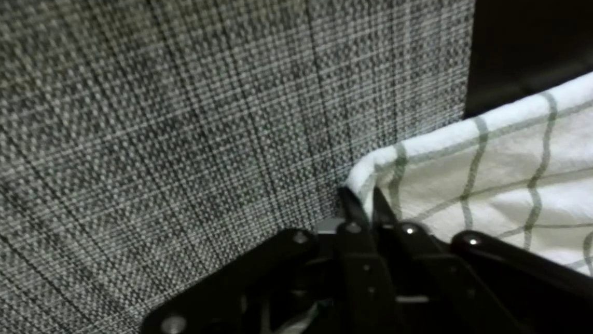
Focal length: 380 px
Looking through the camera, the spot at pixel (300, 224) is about 6.8 inches away.
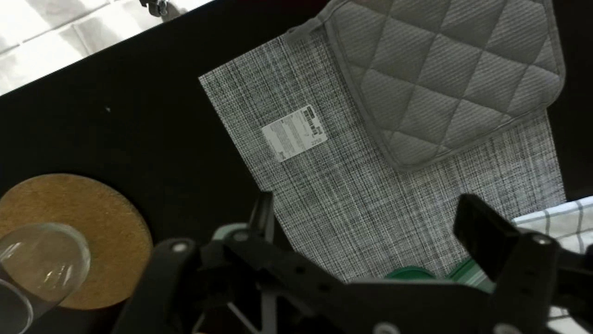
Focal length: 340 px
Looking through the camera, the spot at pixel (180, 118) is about 14.7 inches away.
